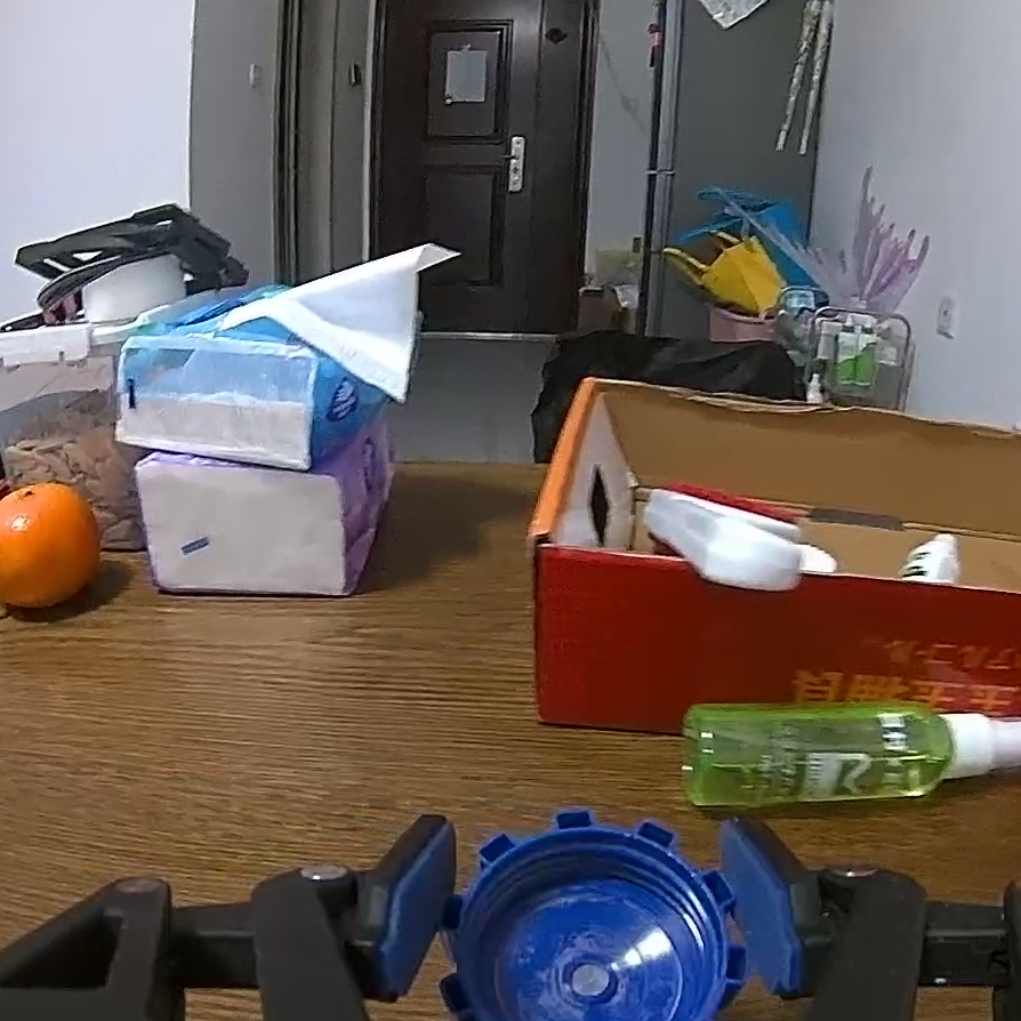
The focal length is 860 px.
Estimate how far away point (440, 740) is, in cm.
29.3
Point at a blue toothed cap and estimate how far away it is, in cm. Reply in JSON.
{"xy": [585, 958], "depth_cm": 14.3}
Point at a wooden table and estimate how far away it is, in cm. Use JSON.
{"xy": [252, 707], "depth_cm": 30.1}
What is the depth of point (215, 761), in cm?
27.4
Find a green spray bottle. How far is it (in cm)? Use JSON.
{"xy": [825, 753], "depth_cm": 25.5}
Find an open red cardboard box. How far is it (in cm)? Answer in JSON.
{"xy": [915, 650], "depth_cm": 27.3}
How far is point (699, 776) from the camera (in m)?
0.259
